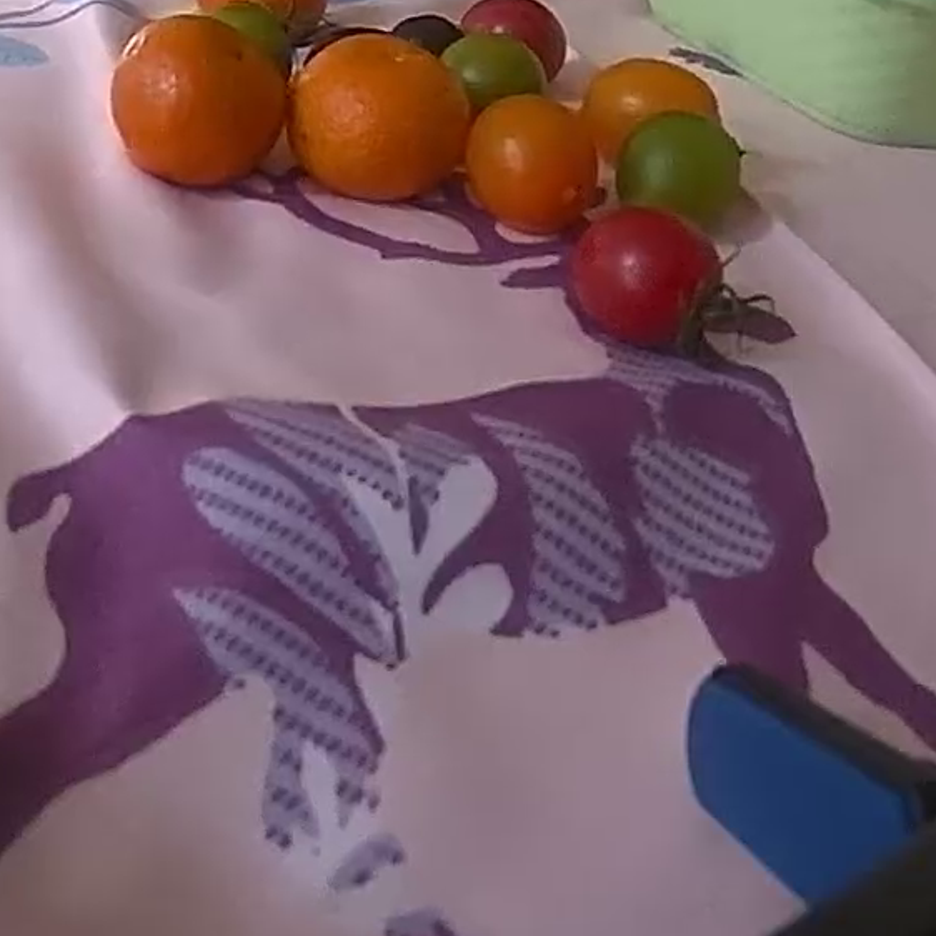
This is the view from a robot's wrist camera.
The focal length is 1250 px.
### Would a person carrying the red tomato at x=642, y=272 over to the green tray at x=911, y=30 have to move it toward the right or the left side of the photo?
right

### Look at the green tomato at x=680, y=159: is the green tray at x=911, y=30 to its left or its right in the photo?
right

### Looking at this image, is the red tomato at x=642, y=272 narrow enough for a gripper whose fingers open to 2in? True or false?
true

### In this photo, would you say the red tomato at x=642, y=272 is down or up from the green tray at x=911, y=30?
down

